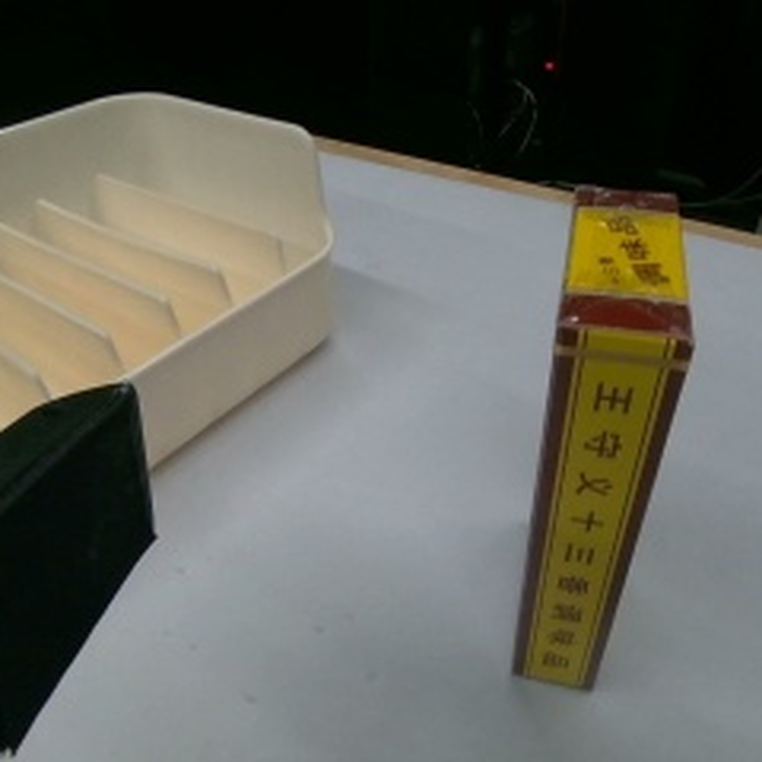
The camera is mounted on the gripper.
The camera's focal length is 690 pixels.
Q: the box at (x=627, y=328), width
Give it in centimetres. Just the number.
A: 2.2
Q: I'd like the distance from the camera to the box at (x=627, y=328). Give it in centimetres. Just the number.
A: 11.9
